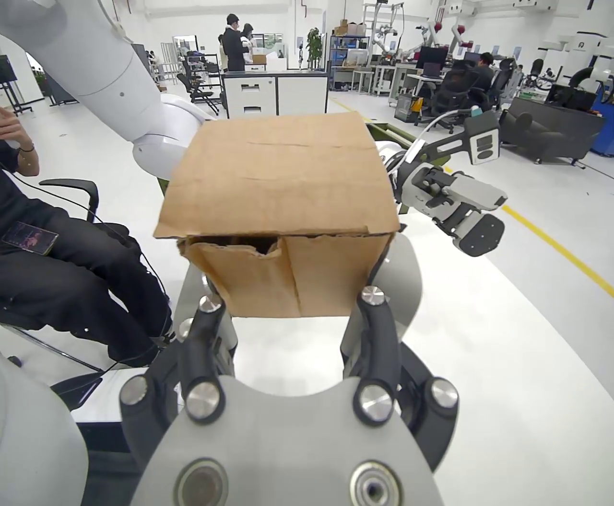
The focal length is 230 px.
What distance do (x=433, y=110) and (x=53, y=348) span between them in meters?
5.236

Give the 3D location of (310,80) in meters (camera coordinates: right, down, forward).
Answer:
(0.128, -1.174, 1.563)

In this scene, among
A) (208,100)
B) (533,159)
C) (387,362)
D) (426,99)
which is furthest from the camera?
(208,100)

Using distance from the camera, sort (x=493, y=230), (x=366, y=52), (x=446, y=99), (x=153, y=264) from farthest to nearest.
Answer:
(x=366, y=52)
(x=446, y=99)
(x=153, y=264)
(x=493, y=230)

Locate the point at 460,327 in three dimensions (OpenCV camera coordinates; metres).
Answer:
(0.309, 0.147, 0.399)

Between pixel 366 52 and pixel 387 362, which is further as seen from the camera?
pixel 366 52

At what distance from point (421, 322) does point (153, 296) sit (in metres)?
0.851

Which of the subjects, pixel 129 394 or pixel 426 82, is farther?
pixel 426 82

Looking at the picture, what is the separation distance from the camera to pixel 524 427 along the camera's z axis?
279mm

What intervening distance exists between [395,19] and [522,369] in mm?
6950

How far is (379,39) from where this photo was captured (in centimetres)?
463.7

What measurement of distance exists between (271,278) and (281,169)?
41 millimetres

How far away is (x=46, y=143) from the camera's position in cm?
311.5

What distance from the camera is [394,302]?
88 mm

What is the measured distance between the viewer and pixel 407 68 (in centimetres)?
417.0

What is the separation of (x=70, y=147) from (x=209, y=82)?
2.813m

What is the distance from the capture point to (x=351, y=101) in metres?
4.781

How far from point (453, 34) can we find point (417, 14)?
1.116m

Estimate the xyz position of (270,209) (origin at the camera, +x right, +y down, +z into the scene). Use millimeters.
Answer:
(-7, -12, 75)

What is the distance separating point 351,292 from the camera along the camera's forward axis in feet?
0.323

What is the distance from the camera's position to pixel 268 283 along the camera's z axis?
0.093m

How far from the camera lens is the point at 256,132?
0.093 meters

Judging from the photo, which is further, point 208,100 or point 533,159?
point 208,100
